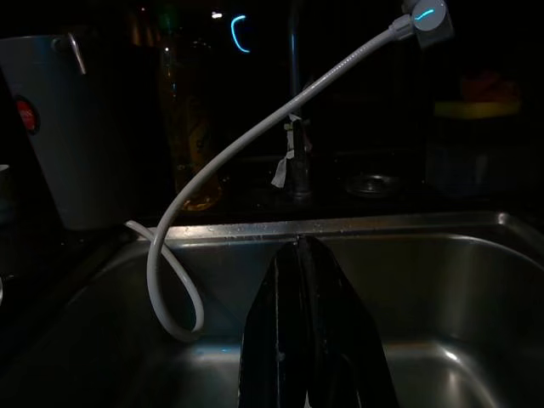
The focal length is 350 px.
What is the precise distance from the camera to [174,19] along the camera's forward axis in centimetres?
43.0

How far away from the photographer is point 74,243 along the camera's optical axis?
1.422 feet

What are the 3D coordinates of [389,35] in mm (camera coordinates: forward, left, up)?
(319, -111, 151)

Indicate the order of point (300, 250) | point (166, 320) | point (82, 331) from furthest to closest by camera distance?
point (82, 331), point (166, 320), point (300, 250)

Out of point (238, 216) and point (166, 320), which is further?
point (238, 216)

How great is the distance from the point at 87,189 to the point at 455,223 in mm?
470

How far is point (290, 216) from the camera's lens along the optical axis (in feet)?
1.540

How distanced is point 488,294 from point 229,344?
1.136 feet

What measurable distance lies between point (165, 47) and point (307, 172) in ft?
0.779

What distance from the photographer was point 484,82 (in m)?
0.406

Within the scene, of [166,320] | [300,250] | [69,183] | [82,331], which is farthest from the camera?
[69,183]

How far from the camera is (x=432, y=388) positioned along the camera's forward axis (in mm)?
428

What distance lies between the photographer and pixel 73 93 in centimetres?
39.7

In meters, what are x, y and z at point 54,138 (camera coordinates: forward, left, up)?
(0.410, 0.257, 0.071)

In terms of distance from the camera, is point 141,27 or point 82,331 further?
point 141,27

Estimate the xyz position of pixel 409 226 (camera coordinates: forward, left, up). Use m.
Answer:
(0.437, -0.177, -0.036)

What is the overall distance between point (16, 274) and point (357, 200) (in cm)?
41.8

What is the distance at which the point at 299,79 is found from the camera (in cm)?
43.7

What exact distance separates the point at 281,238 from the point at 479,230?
0.244 m

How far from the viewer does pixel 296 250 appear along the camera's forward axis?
95mm

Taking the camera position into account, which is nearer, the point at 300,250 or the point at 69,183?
the point at 300,250

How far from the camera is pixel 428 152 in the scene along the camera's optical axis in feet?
1.575

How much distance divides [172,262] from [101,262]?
0.087 meters
